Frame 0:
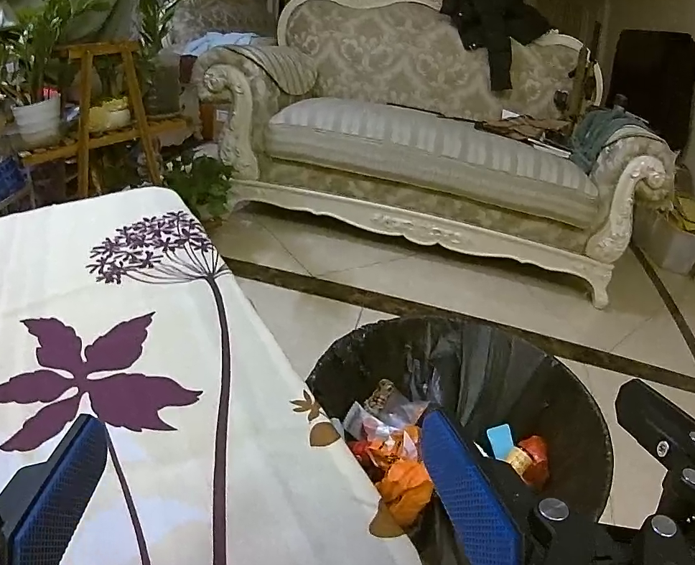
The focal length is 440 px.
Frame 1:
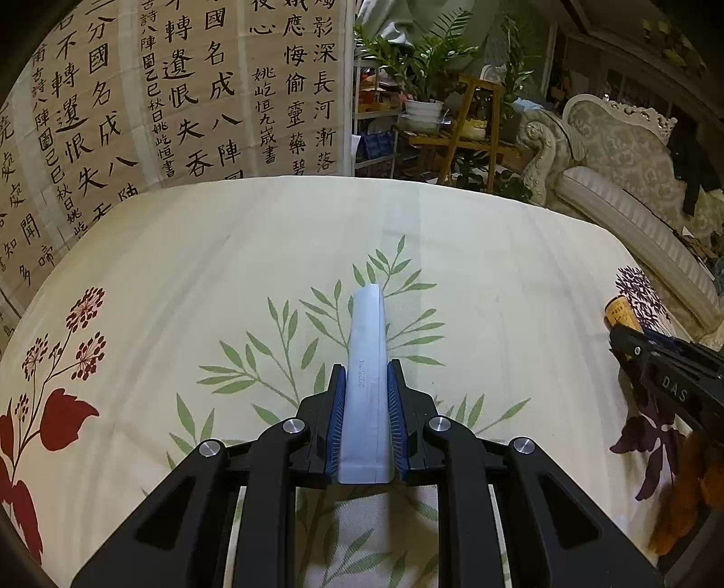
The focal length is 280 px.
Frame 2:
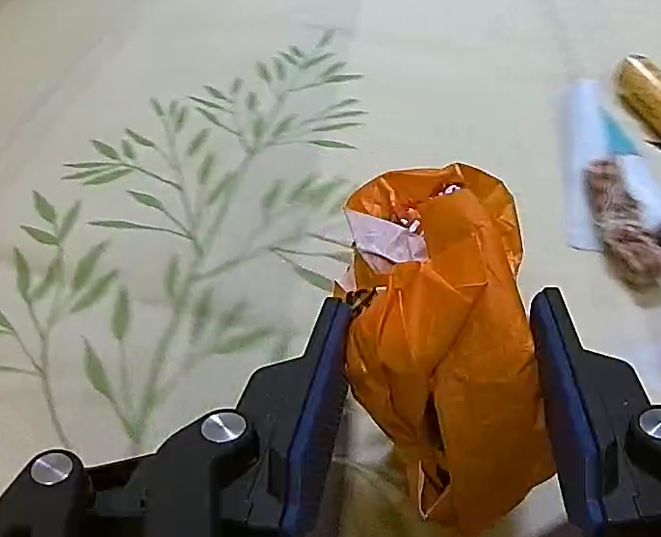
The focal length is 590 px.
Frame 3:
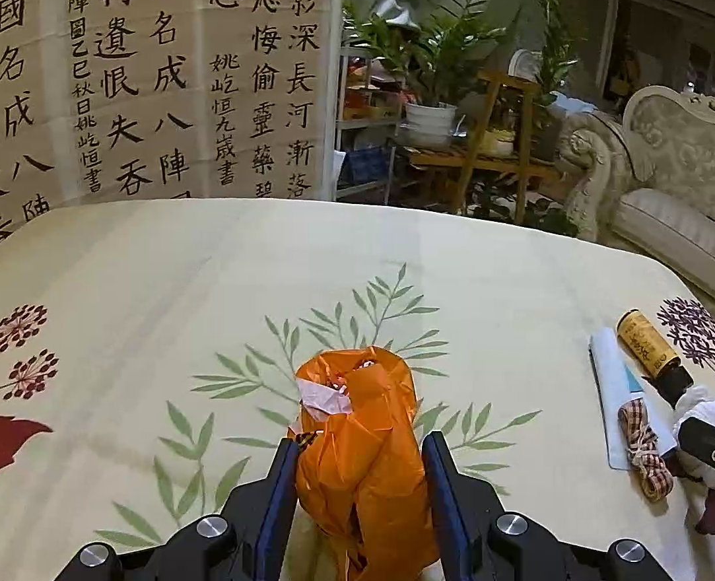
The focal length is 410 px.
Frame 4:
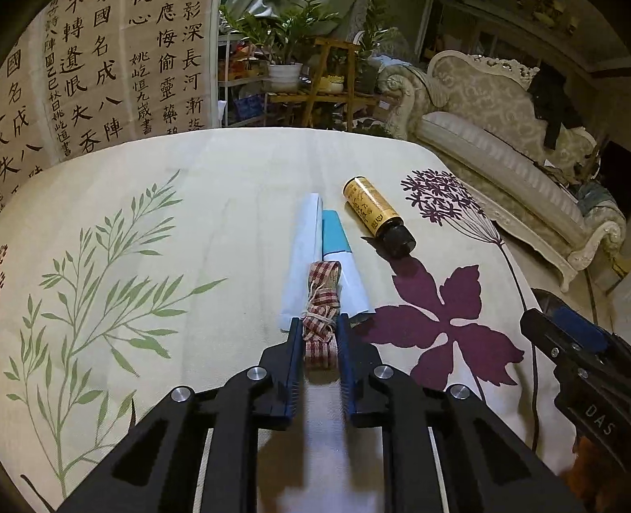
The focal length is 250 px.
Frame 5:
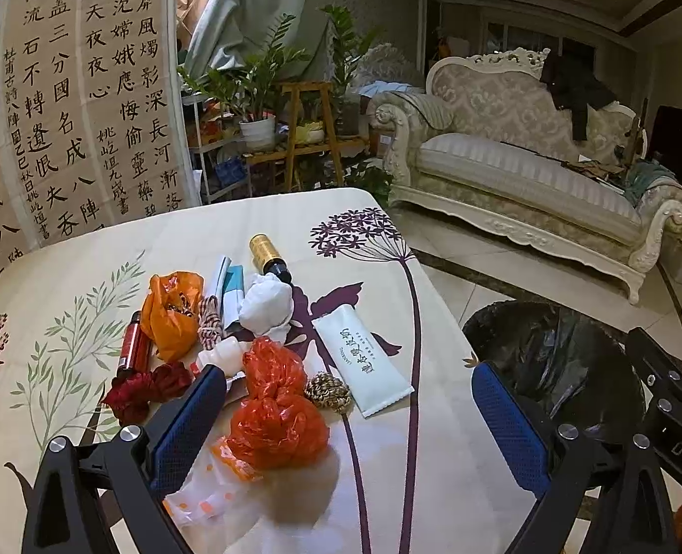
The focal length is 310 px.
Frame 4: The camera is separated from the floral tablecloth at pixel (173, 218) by 17.1 centimeters.
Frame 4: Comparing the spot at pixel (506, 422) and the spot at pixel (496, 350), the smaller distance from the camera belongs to the spot at pixel (506, 422).
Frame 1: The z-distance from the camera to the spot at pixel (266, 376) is 13.2 centimeters.
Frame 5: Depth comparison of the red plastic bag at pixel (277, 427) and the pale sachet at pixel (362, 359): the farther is the pale sachet.
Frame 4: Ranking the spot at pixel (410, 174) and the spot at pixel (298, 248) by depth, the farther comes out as the spot at pixel (410, 174).
